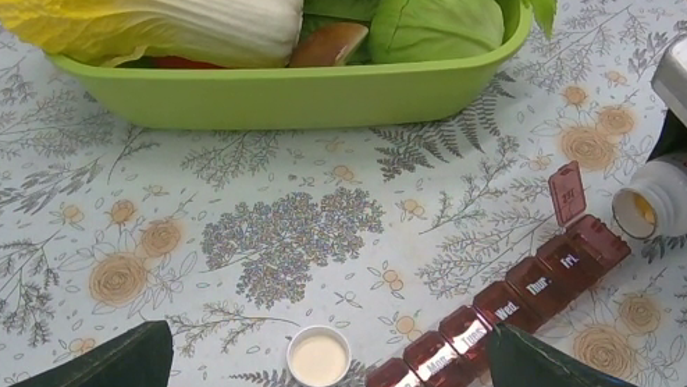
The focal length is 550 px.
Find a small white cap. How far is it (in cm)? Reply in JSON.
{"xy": [320, 355], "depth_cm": 34.7}
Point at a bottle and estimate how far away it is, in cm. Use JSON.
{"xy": [677, 190], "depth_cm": 31.9}
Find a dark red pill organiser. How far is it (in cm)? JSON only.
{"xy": [440, 364], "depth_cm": 31.9}
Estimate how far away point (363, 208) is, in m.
0.400
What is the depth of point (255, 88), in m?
0.364
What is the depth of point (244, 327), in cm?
35.7
